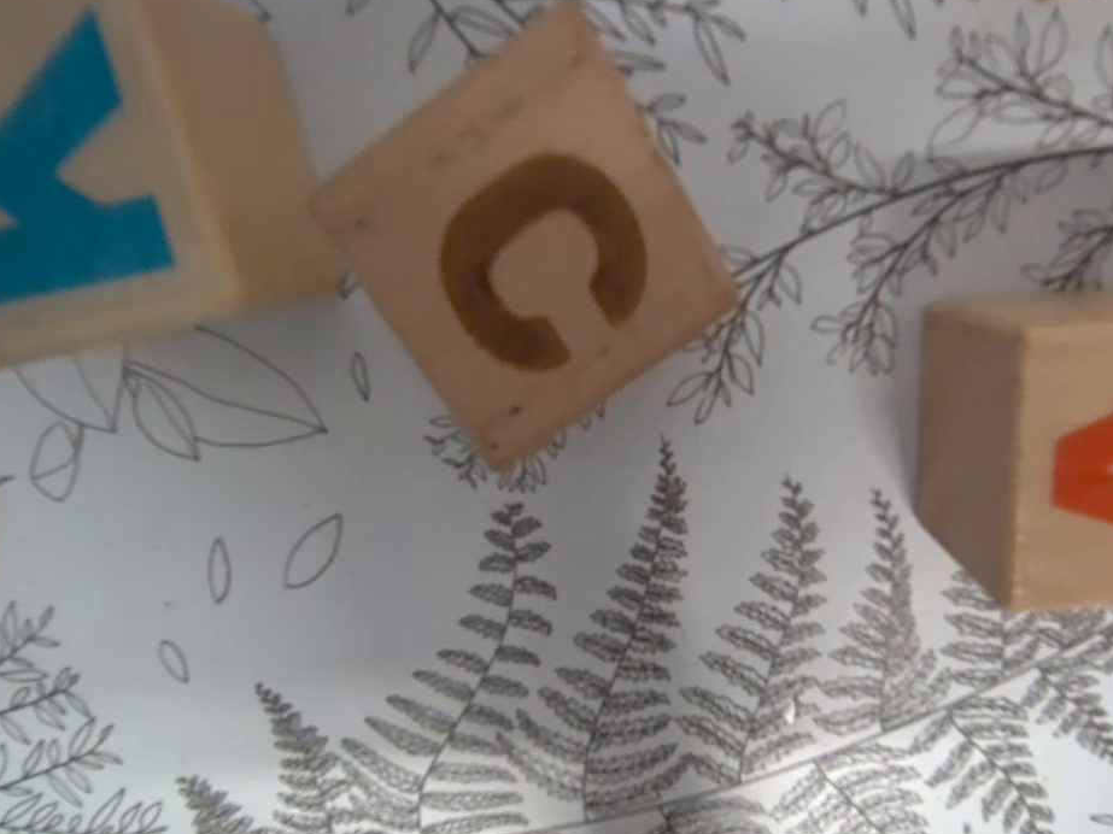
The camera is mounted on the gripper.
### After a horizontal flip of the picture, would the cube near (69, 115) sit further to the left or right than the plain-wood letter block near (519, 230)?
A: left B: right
B: right

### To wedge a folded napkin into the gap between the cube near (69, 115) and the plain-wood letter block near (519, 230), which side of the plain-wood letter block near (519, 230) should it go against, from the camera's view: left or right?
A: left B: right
A: left

